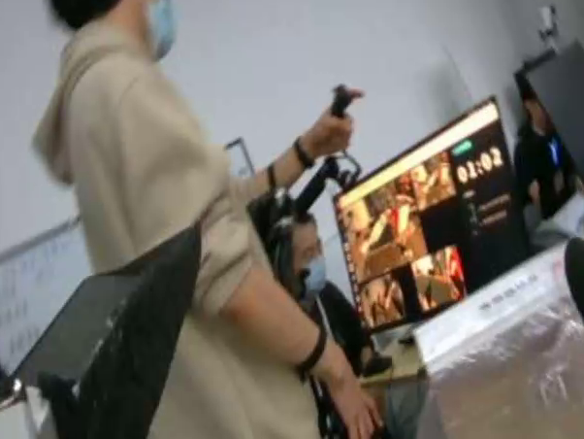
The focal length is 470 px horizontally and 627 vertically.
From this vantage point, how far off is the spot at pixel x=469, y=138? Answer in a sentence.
The camera is separated from the spot at pixel x=469, y=138 by 121.4 cm.
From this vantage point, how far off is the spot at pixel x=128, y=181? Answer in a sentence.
The camera is separated from the spot at pixel x=128, y=181 by 75.9 cm.
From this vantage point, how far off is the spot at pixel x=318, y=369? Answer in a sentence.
The camera is separated from the spot at pixel x=318, y=369 by 88.8 cm.
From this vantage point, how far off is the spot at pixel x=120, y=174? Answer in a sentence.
The camera is separated from the spot at pixel x=120, y=174 by 76.9 cm.
